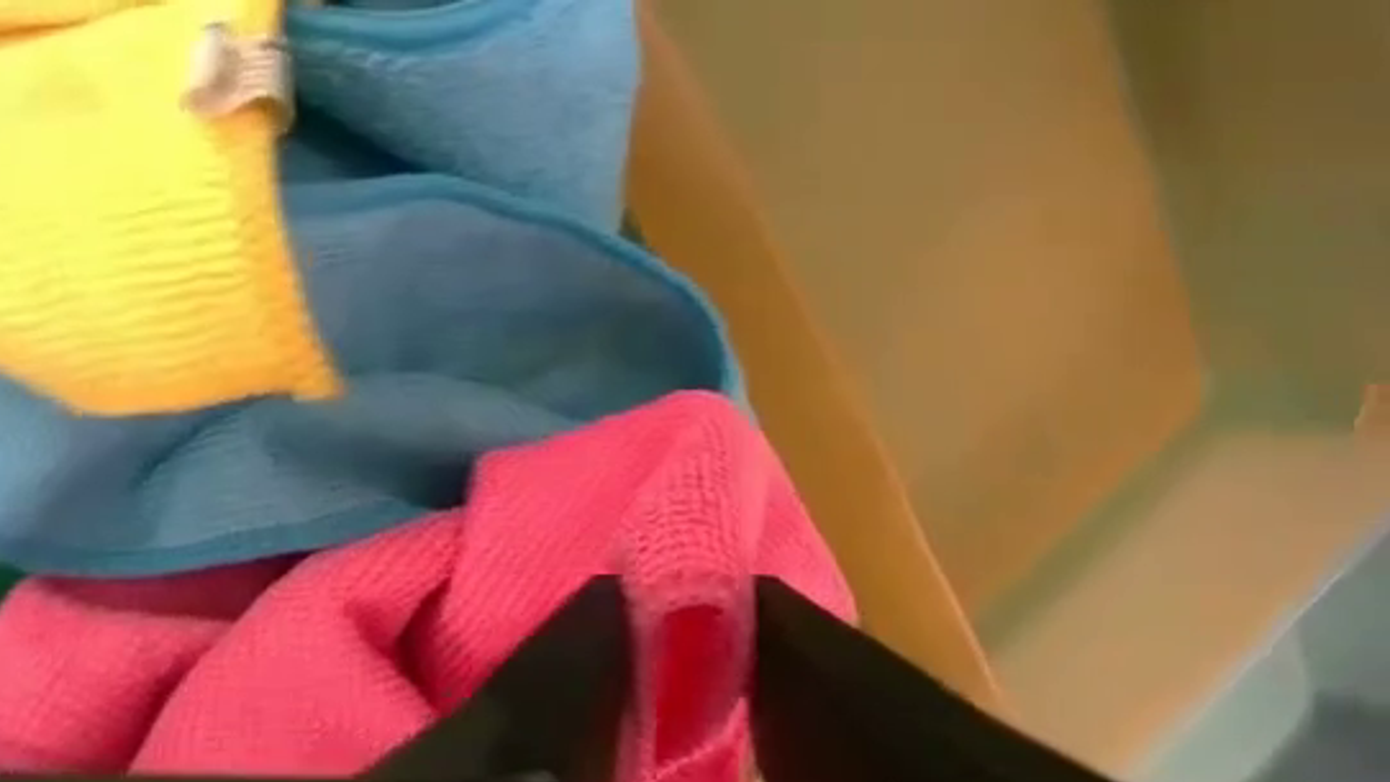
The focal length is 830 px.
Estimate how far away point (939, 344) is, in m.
0.266
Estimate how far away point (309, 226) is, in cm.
13.1
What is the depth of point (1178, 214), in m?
0.282
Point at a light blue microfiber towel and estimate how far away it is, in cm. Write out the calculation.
Pixel: (480, 85)
Opposite edges: (332, 114), (632, 114)
Span in the image = 632 - 332 = 300 px
Physical span ~ 5.3 cm
Depth = focal length * physical span / span in the image = 830 * 5.3 / 300 = 14.7 cm
